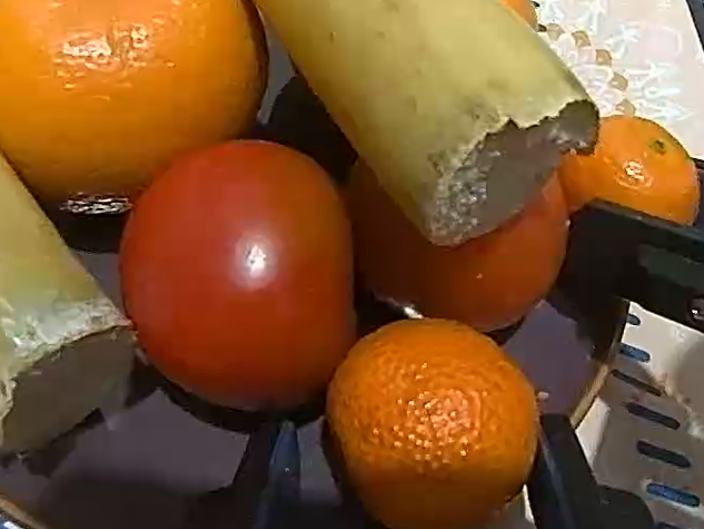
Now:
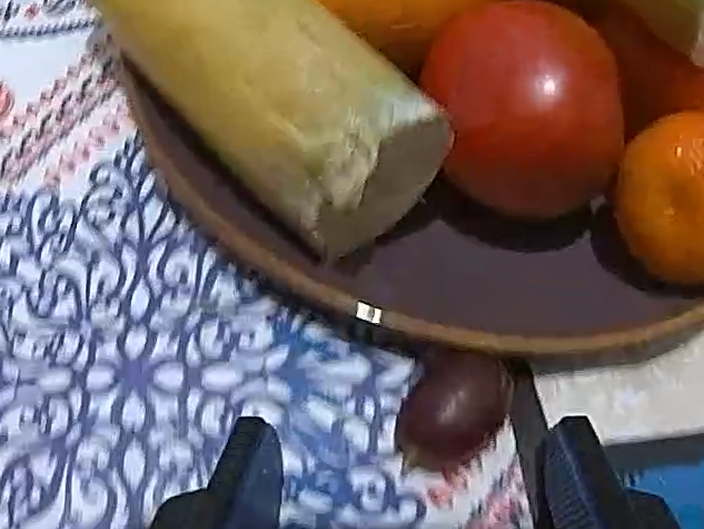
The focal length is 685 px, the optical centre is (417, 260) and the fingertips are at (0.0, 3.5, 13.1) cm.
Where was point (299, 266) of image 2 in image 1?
out of view
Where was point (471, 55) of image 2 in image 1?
[169, 230]
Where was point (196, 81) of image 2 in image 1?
out of view
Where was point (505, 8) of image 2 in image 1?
[222, 162]
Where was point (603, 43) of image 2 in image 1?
[339, 206]
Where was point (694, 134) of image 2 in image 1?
[414, 357]
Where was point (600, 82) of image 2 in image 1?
[320, 266]
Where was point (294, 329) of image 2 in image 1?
out of view
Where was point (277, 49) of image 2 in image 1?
out of view
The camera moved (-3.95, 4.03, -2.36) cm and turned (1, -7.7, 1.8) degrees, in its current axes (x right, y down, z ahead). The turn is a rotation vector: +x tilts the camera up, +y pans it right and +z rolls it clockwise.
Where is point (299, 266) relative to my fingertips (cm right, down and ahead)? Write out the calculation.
In image 1: out of view, so can't triangulate
Estimated depth ≈ 13.2 cm
Right of the camera = (x − centre x) × depth / focal length = (299 − 417) × 13.2 / 685 = -2.3 cm
Down from the camera = (y − centre y) × depth / focal length = (266 − 260) × 13.2 / 685 = 0.1 cm
From the fingertips = (right, down, depth) − fingertips = (-2.3, 0.1, 13.2) − (0.0, 3.5, 13.1) = (-2.3, -3.4, 0.1) cm
Would the fingertips close on that exact spot? no
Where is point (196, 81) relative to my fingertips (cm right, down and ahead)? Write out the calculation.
In image 1: out of view, so can't triangulate
Estimated depth ≈ 12.7 cm
Right of the camera ≈ -4.4 cm
Down from the camera ≈ -3.5 cm
From the fingertips = (right, down, depth) − fingertips = (-4.4, -3.5, 12.7) − (0.0, 3.5, 13.1) = (-4.4, -7.0, -0.4) cm
Would the fingertips close on that exact spot? no
